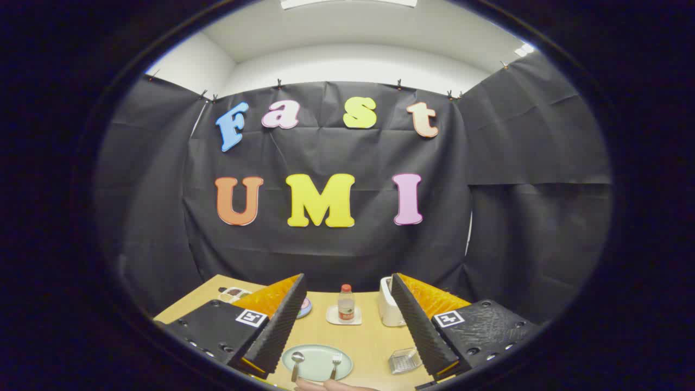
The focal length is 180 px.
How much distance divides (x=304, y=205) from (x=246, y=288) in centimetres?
59.9

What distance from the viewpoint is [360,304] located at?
2.049 feet

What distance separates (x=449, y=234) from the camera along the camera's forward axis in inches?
34.05

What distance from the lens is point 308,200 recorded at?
2.773ft

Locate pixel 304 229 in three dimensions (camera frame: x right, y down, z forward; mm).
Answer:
(-239, 170, 834)

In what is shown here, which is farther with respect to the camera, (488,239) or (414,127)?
(414,127)

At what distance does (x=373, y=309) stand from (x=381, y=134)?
0.997 metres

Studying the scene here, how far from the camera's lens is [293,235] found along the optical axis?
82.5cm

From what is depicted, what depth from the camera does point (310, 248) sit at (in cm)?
82.9

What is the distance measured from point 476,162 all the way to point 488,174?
5.22 inches

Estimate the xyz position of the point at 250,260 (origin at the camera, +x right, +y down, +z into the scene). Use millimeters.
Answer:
(-560, 383, 785)

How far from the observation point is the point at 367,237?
0.855 metres

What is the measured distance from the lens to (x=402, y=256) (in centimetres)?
86.7

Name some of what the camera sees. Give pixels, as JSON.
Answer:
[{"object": "round pale green plate", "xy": [317, 363]}]

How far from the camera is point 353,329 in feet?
1.496

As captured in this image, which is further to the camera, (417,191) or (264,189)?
(417,191)

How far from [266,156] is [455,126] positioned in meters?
1.188

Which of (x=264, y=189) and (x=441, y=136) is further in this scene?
(x=441, y=136)
